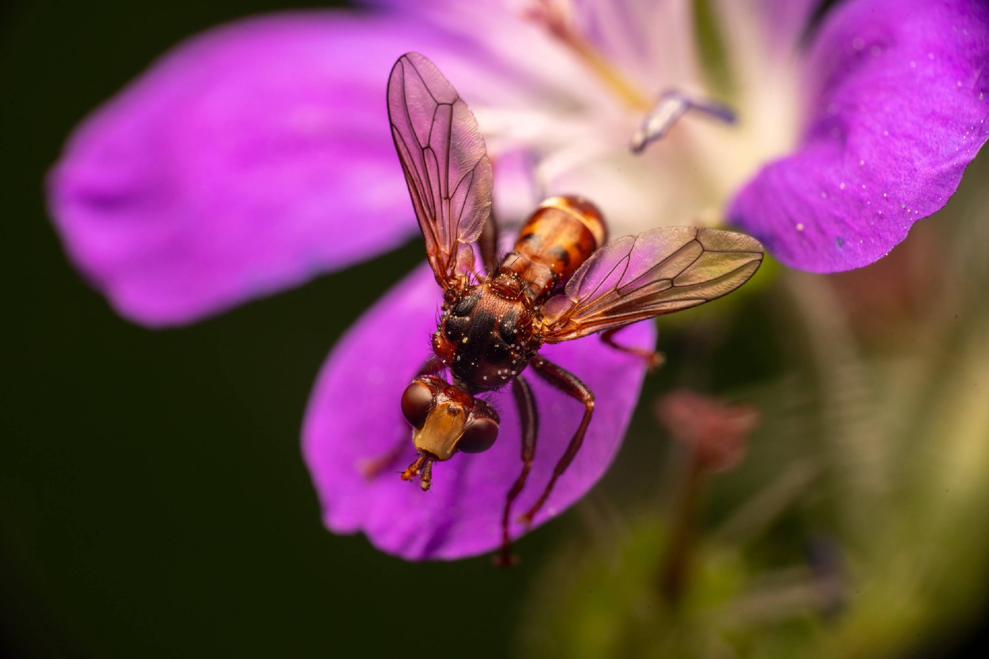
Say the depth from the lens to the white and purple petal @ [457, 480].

1.7 inches

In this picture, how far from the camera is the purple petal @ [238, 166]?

2.0 inches

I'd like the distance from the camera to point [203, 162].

2.0 inches

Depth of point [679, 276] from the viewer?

1.5 inches

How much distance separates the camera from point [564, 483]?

1.6 inches

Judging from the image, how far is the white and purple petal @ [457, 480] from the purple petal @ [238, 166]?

0.5 inches

